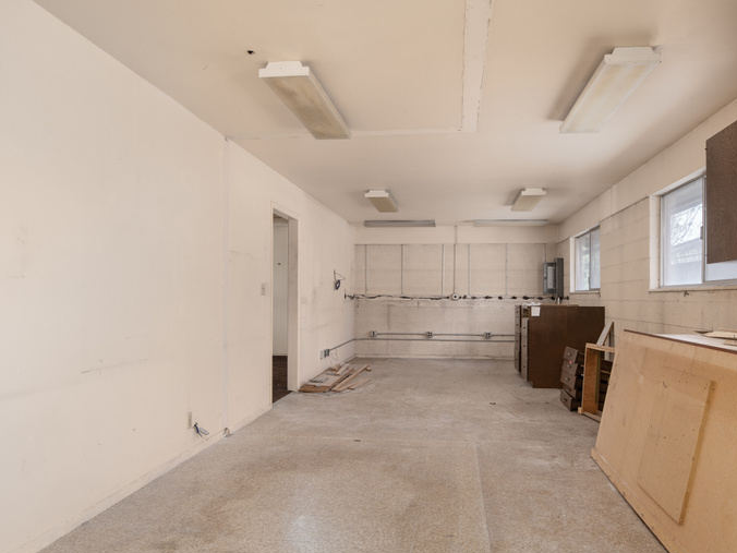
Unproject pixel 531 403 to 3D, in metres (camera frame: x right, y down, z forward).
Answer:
(1.86, 1.45, 4.58)

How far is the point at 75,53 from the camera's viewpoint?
7.73ft

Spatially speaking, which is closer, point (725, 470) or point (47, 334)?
point (725, 470)

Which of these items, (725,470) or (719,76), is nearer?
(725,470)

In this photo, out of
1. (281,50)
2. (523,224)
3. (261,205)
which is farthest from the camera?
(523,224)

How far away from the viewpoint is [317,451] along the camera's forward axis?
10.5 ft

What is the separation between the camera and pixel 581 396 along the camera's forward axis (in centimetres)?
420

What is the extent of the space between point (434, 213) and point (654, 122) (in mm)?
3909

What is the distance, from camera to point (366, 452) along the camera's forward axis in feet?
10.3

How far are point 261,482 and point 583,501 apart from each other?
197 centimetres

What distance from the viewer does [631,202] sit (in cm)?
456

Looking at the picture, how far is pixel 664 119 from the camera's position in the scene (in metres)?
3.19

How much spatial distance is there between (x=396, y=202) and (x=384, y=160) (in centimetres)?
192

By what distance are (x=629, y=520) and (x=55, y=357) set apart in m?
3.03

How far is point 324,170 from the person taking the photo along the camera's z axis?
4.73m

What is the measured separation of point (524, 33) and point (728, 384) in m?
1.92

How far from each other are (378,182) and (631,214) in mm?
2907

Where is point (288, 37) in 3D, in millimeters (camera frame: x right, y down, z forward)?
(-409, -1244, 2330)

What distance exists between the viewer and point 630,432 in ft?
8.02

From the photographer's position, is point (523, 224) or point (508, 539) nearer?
point (508, 539)

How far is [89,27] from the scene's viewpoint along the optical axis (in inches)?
91.6

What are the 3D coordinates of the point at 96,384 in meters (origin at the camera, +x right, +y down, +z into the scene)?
(-1.47, 0.60, 2.36)

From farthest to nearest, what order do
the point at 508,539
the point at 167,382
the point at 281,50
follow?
the point at 167,382 → the point at 281,50 → the point at 508,539
